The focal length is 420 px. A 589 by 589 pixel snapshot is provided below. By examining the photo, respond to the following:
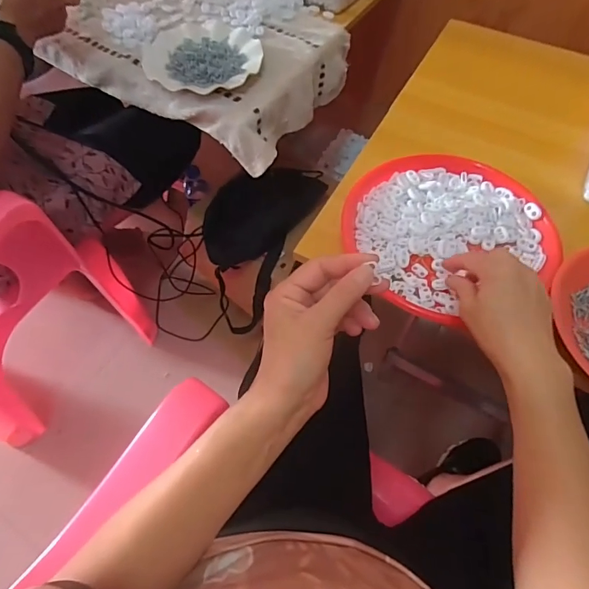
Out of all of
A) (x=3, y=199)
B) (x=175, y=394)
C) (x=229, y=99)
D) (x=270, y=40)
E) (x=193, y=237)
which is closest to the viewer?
(x=175, y=394)

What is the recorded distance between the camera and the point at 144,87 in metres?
0.641

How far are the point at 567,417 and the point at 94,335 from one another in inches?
38.35

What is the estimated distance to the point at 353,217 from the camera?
0.505m

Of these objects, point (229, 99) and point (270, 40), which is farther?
point (270, 40)

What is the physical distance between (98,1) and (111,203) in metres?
0.362

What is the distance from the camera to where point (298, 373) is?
0.292 metres

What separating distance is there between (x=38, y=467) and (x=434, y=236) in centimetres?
90.6

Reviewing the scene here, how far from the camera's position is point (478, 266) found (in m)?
0.387

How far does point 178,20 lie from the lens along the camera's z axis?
714mm

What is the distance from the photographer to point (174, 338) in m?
0.975

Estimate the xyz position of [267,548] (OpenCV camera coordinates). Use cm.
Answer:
(-2.2, 20.9, 34.8)

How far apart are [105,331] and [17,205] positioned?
0.560 meters

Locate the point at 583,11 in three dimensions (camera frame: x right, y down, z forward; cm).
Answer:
(52.5, -51.4, 77.0)

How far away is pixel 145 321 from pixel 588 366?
0.826m

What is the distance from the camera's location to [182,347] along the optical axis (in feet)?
3.189

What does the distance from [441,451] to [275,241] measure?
533 mm

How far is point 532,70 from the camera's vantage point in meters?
0.677

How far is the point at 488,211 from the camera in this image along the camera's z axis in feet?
1.662

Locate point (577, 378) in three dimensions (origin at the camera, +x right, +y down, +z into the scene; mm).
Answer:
(276, 82, 414)

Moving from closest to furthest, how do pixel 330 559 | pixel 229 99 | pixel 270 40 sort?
pixel 330 559 → pixel 229 99 → pixel 270 40

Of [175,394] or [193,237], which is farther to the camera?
[193,237]

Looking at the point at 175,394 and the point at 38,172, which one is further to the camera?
the point at 38,172
